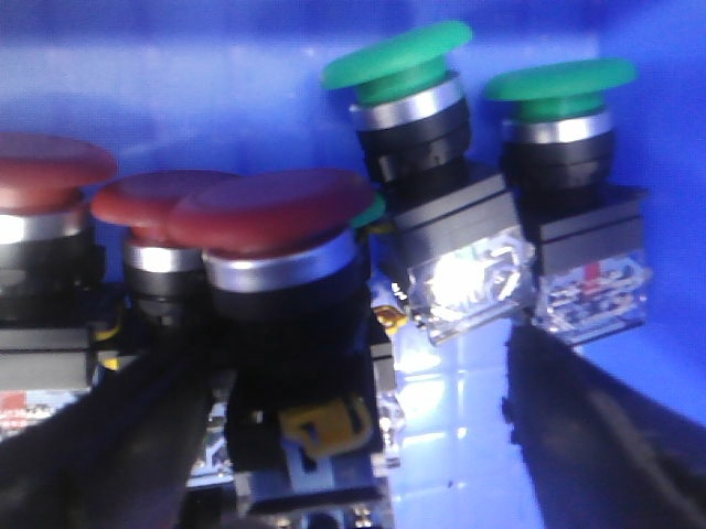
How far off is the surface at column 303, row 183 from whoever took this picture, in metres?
The range from the camera to the surface at column 303, row 183 is 0.109m.

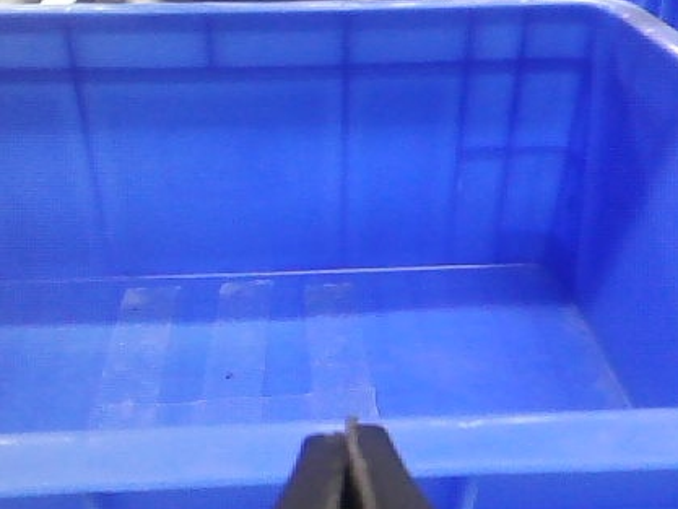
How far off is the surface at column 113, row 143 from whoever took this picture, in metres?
The range from the camera to the surface at column 113, row 143 is 0.430m.

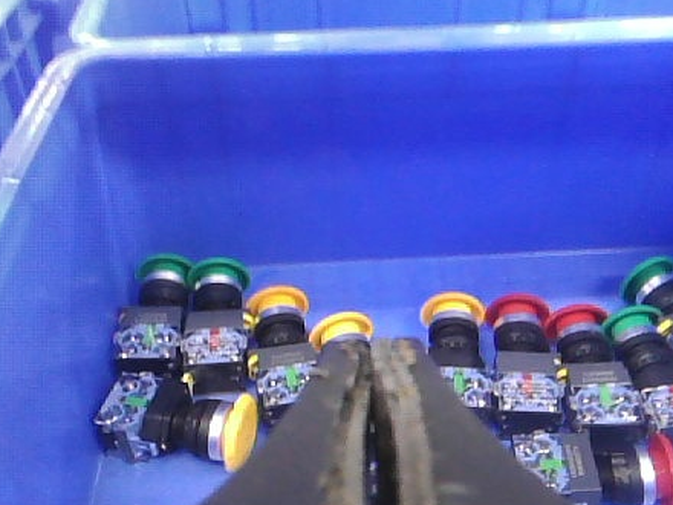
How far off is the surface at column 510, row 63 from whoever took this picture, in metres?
The range from the camera to the surface at column 510, row 63 is 0.413m.

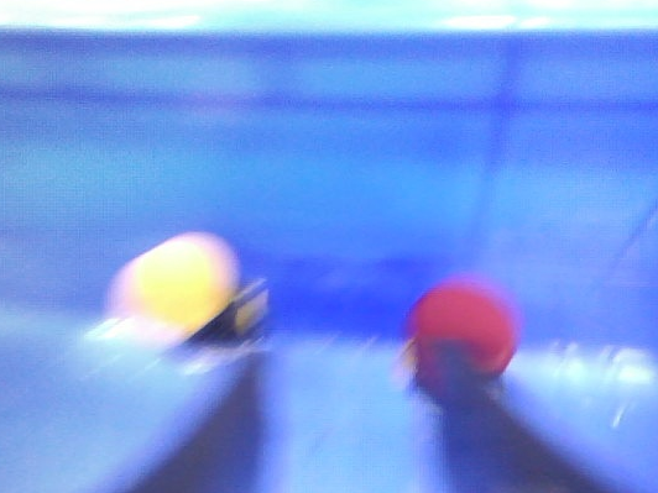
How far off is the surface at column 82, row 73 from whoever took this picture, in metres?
The range from the camera to the surface at column 82, row 73 is 0.213m.

